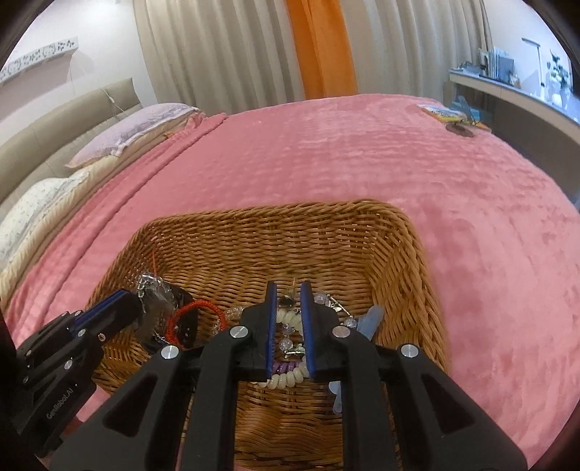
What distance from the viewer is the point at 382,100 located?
0.794 meters

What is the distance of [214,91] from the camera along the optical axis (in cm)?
156.9

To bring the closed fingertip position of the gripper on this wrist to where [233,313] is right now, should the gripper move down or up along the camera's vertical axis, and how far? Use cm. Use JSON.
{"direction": "down", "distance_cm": 3.1}

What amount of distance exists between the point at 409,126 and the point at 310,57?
1350mm

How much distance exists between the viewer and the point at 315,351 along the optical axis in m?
0.072

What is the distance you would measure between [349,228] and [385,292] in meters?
0.061

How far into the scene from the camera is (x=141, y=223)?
0.373 metres

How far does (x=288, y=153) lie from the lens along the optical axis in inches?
17.86

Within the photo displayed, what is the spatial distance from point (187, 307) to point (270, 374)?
117mm

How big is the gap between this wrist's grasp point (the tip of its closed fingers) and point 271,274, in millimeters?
84

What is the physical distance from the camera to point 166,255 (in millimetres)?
243

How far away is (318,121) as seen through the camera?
0.636 meters

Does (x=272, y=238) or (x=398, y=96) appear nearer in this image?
(x=272, y=238)

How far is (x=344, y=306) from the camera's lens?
169mm

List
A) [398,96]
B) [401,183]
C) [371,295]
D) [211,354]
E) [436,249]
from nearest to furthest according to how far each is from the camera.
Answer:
[211,354] < [371,295] < [436,249] < [401,183] < [398,96]

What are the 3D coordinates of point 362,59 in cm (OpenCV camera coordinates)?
(57.0, -136.2, 126.0)

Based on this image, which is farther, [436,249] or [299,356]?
[436,249]

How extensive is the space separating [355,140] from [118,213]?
0.603 meters

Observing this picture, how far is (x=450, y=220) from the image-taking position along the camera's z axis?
0.218 metres

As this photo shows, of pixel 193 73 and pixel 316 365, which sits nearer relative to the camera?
pixel 316 365

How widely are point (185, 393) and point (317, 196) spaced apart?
0.924ft

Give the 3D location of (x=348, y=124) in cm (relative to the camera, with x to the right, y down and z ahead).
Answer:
(16.8, -31.6, 56.3)

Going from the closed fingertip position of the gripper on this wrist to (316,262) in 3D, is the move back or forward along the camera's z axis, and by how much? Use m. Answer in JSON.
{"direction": "forward", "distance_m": 0.071}

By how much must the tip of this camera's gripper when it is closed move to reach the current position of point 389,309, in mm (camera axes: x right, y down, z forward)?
(68, 15, 8)

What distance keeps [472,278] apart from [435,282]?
4.3 cm

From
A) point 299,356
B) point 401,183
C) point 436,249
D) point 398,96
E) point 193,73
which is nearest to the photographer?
point 299,356

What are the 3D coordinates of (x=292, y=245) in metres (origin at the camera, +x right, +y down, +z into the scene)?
(0.003, 0.009, 0.201)
